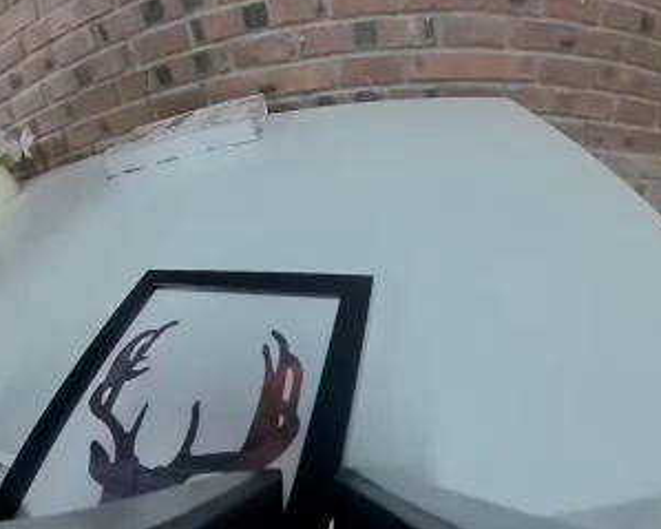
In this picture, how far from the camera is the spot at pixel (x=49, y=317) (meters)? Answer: I'd estimate 0.220 m.
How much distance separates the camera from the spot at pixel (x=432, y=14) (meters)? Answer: The depth is 0.502 m.
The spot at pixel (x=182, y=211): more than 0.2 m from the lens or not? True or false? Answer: True
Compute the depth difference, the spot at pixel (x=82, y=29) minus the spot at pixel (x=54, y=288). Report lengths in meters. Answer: About 0.244 m further away.
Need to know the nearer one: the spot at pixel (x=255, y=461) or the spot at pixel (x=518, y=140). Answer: The spot at pixel (x=255, y=461) is nearer the lens.
